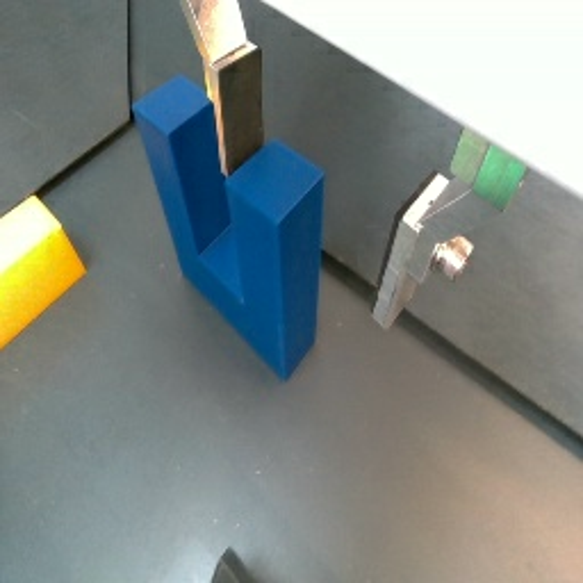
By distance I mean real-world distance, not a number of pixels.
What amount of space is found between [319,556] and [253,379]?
0.081 metres

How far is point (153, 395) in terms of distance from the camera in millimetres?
214

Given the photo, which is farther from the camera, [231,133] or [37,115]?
[37,115]

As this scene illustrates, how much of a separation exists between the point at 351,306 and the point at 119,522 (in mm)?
165

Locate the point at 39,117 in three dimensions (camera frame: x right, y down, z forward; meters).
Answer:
(-0.205, -0.111, 0.296)

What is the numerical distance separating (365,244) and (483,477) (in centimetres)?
12.2

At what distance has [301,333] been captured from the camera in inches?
7.99

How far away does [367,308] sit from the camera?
0.240 metres

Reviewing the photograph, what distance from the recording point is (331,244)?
249 millimetres

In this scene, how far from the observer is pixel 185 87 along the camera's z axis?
0.185 metres

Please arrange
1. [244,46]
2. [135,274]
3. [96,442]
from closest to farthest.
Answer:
1. [244,46]
2. [96,442]
3. [135,274]

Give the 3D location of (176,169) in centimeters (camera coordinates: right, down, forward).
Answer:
(-5.4, -4.7, 17.8)

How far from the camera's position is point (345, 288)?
0.248 m

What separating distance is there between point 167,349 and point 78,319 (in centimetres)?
6.7

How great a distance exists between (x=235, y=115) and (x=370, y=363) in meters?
0.134

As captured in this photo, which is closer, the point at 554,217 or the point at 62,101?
the point at 554,217

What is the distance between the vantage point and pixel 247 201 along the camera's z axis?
0.144 meters

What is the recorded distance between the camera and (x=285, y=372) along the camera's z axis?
210 millimetres

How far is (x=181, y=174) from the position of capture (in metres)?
0.181

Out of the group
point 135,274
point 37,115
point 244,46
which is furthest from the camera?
point 37,115

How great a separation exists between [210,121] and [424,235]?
124mm

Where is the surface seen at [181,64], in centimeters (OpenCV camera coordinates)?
(-9.1, -15.1, 31.2)

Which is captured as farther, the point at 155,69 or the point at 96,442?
the point at 155,69
